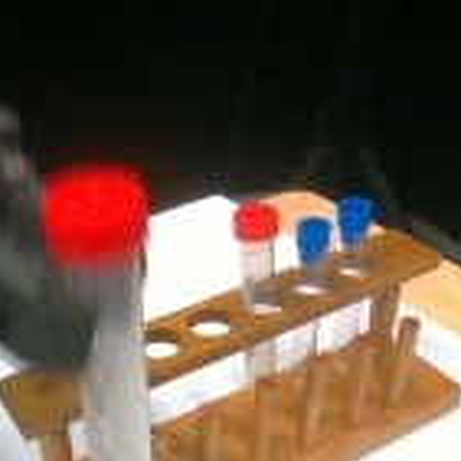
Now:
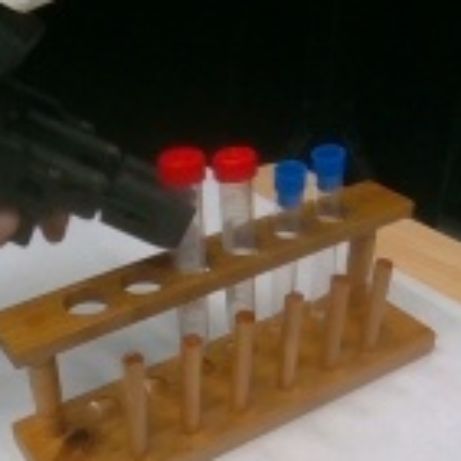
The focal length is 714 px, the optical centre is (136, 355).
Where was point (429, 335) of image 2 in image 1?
[456, 389]
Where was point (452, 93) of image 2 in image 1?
out of view
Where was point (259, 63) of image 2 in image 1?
[275, 75]
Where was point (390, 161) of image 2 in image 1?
[407, 174]
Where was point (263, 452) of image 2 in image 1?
out of view
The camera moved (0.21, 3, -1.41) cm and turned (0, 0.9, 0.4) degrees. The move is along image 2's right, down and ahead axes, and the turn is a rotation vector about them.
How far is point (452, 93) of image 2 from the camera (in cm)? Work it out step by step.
In image 1: out of view, so can't triangulate
Depth ≈ 145.7 cm
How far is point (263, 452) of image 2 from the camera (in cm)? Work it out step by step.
In image 1: out of view, so can't triangulate
Depth ≈ 36.5 cm
